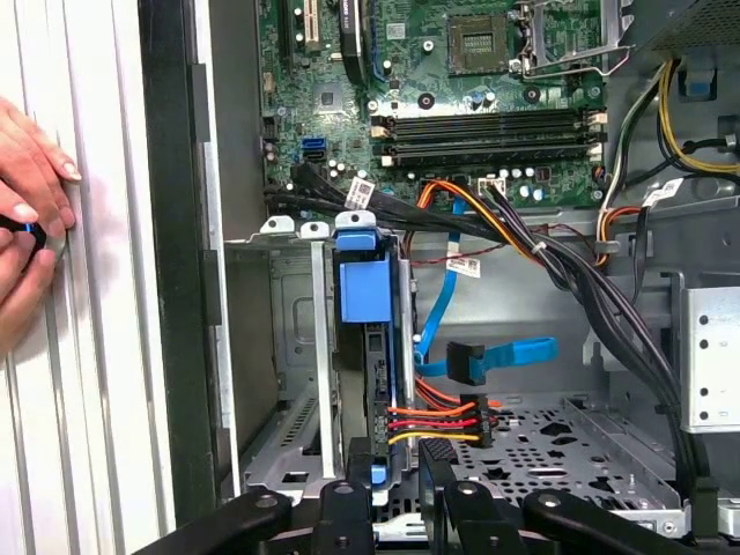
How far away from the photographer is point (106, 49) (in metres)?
0.362

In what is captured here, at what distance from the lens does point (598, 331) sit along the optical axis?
23.5 centimetres

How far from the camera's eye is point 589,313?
24.2 cm

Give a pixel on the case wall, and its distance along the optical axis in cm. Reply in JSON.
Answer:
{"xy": [175, 266], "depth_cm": 18.6}

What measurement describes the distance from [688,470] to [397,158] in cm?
23.8

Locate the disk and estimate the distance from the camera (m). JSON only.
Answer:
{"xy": [368, 303], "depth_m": 0.200}

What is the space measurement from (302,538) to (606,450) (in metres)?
0.228

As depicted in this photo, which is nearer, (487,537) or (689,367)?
(487,537)

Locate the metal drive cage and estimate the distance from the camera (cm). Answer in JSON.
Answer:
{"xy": [295, 313], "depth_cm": 35.7}

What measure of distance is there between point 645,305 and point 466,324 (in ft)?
0.428

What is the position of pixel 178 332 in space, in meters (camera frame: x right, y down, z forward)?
(-0.077, 0.020, 0.188)

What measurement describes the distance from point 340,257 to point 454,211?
12.2 cm

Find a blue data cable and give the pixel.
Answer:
[509,353]

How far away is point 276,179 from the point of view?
337mm

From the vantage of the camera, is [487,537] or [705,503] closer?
[487,537]

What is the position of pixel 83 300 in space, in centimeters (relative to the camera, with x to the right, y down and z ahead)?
(-23.3, 1.4, 37.4)

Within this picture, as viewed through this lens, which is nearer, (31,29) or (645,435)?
(645,435)

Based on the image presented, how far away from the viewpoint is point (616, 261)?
12.03 inches

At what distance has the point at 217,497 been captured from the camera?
0.194 meters

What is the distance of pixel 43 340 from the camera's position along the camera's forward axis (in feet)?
1.242

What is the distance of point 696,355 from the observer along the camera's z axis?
0.615 feet
